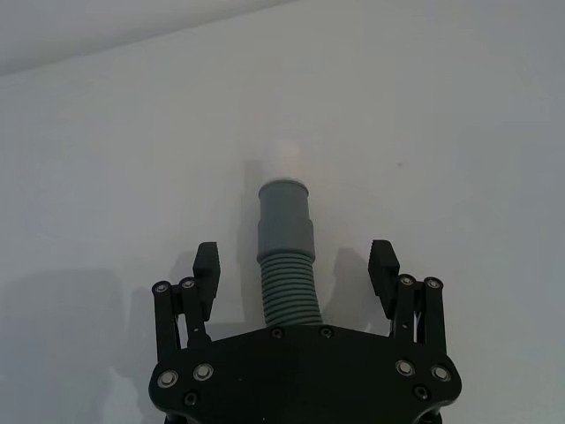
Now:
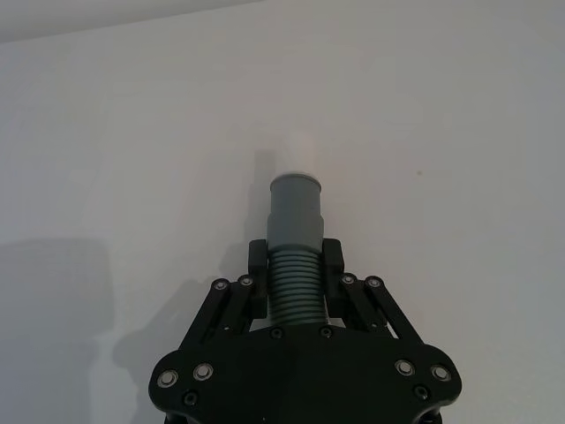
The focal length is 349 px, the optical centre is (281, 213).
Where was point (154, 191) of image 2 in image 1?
[149, 204]
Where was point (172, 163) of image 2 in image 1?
[165, 177]
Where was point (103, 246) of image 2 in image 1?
[102, 259]
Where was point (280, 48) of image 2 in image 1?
[264, 61]
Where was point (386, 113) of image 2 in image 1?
[368, 116]
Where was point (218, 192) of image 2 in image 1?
[209, 201]
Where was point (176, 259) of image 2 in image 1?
[171, 267]
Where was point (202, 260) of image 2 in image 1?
hidden
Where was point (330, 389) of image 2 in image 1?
on the gripper
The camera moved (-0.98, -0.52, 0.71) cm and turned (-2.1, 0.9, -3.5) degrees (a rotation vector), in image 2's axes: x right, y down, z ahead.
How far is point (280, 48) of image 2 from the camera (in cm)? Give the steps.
In image 1: (264, 61)
Lens distortion: small
Corrected for the turn = (264, 61) rotated by (2.1, -0.9, 3.5) degrees = (268, 44)
Disparity in x = 268 - 280 = -12 px
Pixels from centre = 268 - 281 = -13 px
Depth = (focal length × move right - pixels from centre × move ahead) / disparity = (349 × (-0.98) - (-13) × 0.71) / (-12) = (-342.02 - (-9.23)) / (-12) = -332.79 / (-12) = 27.7 cm
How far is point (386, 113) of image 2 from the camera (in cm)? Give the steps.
In image 1: (368, 116)
Lens distortion: small
Corrected for the turn = (368, 116) rotated by (2.1, -0.9, 3.5) degrees = (369, 108)
Disparity in x = 369 - 386 = -17 px
Pixels from centre = 369 - 281 = 88 px
Depth = (focal length × move right - pixels from centre × move ahead) / disparity = (349 × (-0.98) - 88 × 0.71) / (-17) = (-342.02 - 62.48) / (-17) = -404.5 / (-17) = 23.8 cm
